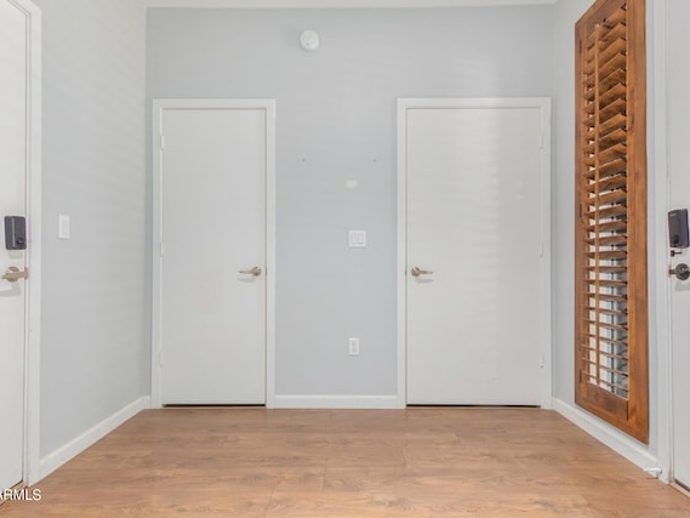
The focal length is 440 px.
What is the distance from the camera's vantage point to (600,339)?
90.2 inches

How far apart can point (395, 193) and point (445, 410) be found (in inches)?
57.7

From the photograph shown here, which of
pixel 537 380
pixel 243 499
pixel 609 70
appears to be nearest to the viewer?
pixel 243 499

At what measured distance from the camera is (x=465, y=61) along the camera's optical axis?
9.64 ft

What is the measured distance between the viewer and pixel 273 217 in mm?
2931

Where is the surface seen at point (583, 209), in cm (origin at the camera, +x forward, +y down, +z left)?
(251, -28, -137)

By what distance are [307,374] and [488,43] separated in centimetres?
252

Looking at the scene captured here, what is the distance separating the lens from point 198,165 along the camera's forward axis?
296 cm

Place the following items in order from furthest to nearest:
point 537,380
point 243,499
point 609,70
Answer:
point 537,380, point 609,70, point 243,499

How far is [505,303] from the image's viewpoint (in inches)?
115

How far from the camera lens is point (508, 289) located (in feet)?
9.59

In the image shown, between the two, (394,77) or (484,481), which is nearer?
(484,481)

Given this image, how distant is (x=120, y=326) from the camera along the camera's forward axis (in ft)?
8.73

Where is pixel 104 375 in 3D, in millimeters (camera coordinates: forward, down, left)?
(2482, 660, 1361)

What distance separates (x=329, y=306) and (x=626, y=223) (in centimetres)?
176

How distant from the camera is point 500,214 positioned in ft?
9.58

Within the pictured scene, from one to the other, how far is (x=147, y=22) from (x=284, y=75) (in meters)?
0.99

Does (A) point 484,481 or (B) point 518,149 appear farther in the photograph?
(B) point 518,149

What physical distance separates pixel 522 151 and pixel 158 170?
244 centimetres

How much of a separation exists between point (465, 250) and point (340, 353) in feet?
3.56

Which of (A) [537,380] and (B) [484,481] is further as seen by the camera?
(A) [537,380]

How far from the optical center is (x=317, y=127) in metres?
2.95

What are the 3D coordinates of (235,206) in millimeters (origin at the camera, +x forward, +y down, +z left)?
(2952, -351, 735)
